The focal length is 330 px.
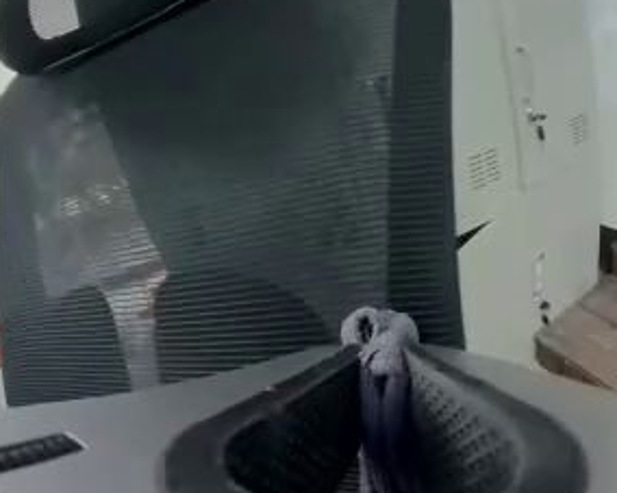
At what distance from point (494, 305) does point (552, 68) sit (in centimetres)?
50.7

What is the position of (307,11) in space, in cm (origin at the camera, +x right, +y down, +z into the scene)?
(-0.8, -16.8, 20.4)

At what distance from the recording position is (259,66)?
0.735 ft

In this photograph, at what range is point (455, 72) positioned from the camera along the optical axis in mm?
435

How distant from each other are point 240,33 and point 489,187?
488mm

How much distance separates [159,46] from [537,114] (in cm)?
63.1

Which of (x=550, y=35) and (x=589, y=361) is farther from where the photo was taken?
(x=589, y=361)

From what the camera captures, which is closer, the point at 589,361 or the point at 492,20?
the point at 492,20

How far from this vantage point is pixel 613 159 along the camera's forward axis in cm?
55.9

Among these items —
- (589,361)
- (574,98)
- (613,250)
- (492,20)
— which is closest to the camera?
(492,20)

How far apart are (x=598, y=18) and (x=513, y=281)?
0.65m

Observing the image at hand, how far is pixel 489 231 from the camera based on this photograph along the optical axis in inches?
21.80

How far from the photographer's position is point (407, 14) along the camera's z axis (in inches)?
6.89

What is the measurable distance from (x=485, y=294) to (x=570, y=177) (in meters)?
0.33

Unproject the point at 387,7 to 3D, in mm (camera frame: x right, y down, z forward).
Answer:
(48, -161, 182)

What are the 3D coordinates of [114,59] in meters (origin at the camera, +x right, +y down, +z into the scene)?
(-0.192, -0.165, 0.270)

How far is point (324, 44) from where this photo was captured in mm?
204

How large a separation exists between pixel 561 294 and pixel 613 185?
30.9 cm

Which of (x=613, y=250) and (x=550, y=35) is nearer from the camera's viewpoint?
(x=550, y=35)

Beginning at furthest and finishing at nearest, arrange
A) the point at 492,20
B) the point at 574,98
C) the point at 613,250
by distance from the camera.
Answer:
1. the point at 613,250
2. the point at 574,98
3. the point at 492,20

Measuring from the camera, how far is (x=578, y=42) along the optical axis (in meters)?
0.46

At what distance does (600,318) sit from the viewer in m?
0.65

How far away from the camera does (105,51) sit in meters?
0.27
